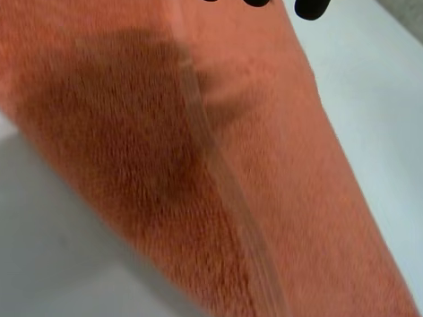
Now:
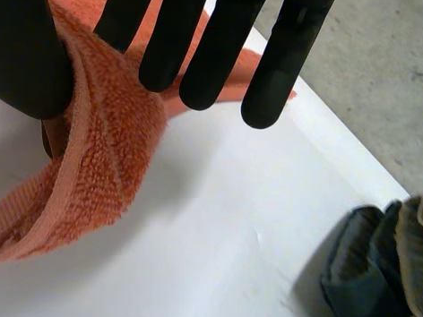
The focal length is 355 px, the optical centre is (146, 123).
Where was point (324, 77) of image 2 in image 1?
out of view
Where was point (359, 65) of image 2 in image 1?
out of view
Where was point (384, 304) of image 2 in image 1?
out of view
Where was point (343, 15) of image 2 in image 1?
out of view
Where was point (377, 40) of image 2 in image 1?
out of view
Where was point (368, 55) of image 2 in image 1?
out of view
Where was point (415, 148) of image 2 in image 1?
out of view
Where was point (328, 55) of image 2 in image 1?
out of view
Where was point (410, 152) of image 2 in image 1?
out of view
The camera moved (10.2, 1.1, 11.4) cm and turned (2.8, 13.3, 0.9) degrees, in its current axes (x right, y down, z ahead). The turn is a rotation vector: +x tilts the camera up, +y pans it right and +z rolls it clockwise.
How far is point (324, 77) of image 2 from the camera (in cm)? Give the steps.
Same point in image 1: out of view, so can't triangulate
Depth by eye ≈ 50.7 cm
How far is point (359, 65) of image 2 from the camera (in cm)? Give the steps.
Same point in image 1: out of view, so can't triangulate
Depth by eye ≈ 47.9 cm
